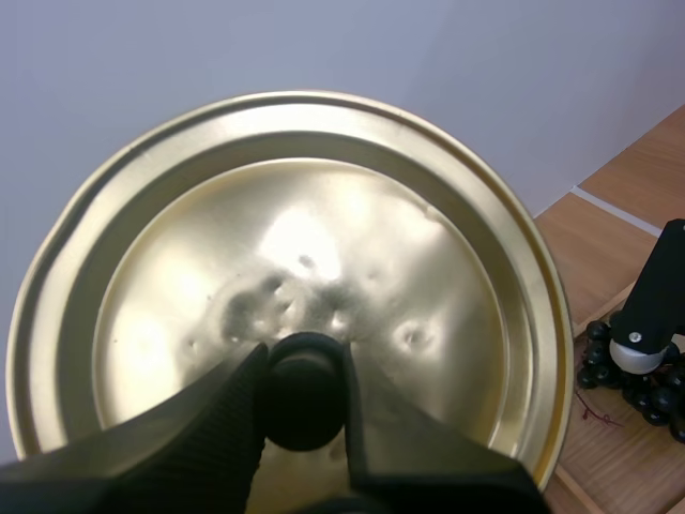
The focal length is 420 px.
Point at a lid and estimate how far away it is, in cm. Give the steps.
Location: (270, 216)
Edge pixels: (31, 265), (563, 297)
Apparent span = √((563 - 31)² + (297 - 265)²) = 533 px
Actual span ≈ 17.0 cm
Distance from the camera = focal length · actual span / apparent span = 420 · 17.0 / 533 = 13.4 cm
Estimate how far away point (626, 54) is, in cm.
47.1
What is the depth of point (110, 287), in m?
0.141
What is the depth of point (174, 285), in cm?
14.3
